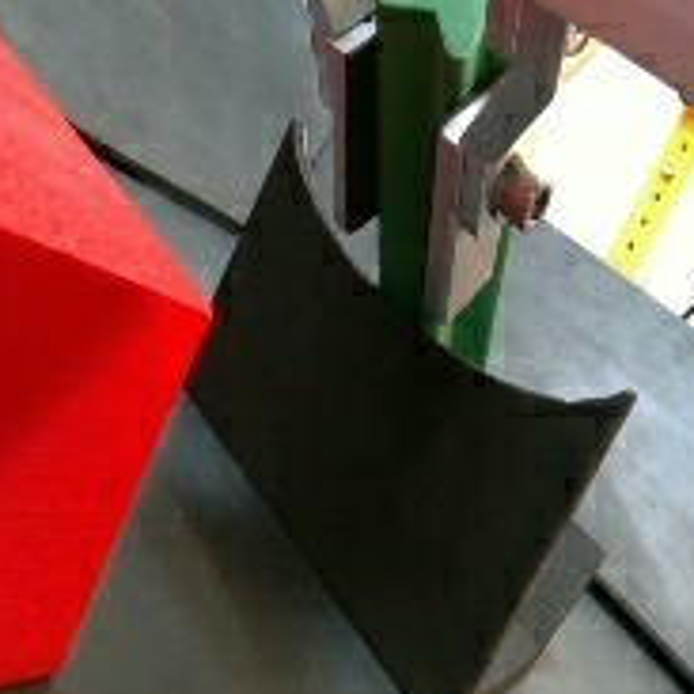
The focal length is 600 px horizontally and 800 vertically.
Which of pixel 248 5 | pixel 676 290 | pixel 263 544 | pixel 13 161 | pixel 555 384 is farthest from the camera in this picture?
pixel 676 290

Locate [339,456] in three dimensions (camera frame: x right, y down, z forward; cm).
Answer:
(-0.2, 2.3, 16.3)

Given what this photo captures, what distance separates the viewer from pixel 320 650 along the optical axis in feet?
0.444

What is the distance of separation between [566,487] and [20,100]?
4.67 inches

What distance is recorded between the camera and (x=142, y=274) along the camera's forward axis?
0.242ft

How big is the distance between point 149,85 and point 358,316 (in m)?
0.301

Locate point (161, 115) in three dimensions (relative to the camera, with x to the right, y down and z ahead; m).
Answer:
(-0.126, -0.118, 0.408)

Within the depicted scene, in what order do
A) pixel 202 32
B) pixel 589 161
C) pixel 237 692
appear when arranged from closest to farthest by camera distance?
1. pixel 237 692
2. pixel 202 32
3. pixel 589 161

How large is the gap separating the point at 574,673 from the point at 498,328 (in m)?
0.238

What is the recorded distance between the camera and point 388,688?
141mm

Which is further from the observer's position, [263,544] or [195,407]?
[195,407]

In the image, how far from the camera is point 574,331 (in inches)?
17.02

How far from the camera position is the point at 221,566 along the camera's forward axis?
0.137 meters

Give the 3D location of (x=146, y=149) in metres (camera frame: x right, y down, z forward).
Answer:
(-0.131, -0.097, 0.395)

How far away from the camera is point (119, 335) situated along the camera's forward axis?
0.235ft

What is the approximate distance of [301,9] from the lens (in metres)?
0.568

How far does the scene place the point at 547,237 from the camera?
496 millimetres

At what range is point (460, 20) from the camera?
12.6 centimetres

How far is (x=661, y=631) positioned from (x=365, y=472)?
0.238 metres

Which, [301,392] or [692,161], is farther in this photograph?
[692,161]

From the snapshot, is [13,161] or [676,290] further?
[676,290]

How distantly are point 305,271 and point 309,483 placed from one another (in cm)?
4.7
